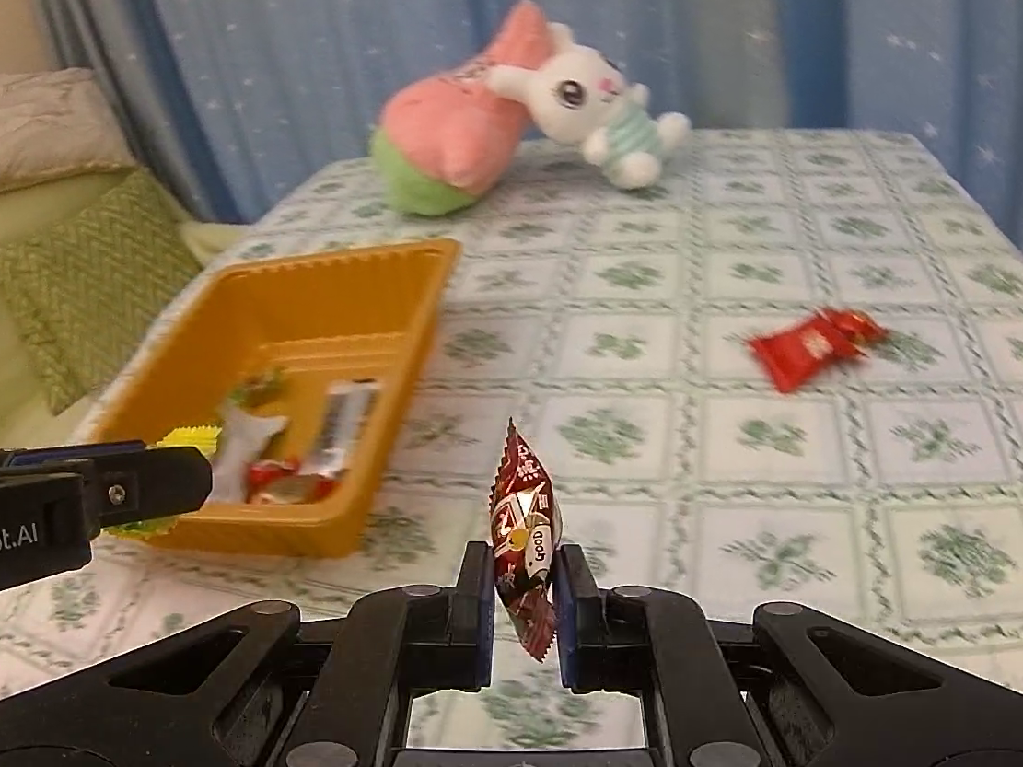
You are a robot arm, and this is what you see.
Which one is closer to the lens, the red-brown snack packet seen at 521,505 or the red snack seen at 797,354, in this image?

red-brown snack packet

how wide would u say the red-brown snack packet seen at 521,505 is
Use millimetres. Roughly is fine.

14

